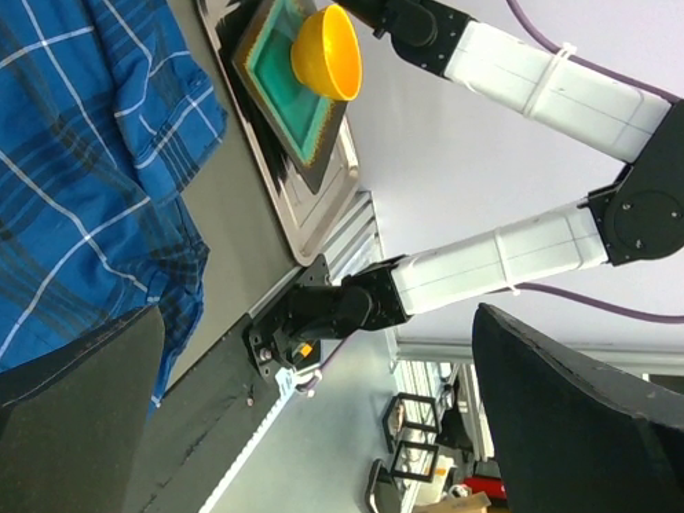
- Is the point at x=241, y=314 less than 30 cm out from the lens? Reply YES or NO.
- NO.
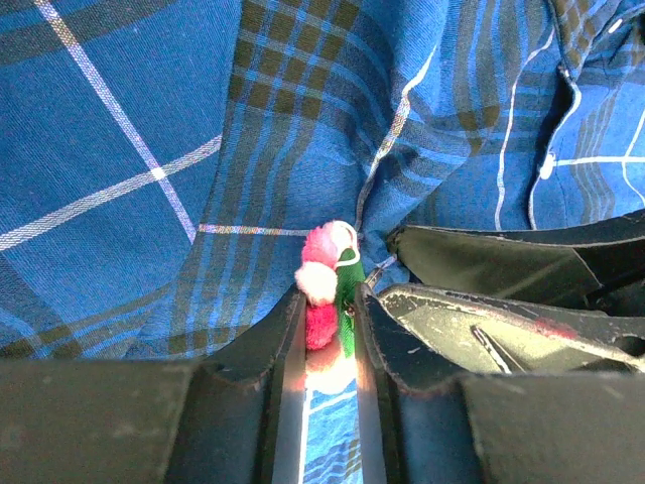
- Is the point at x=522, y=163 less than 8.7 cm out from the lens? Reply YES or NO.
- NO.
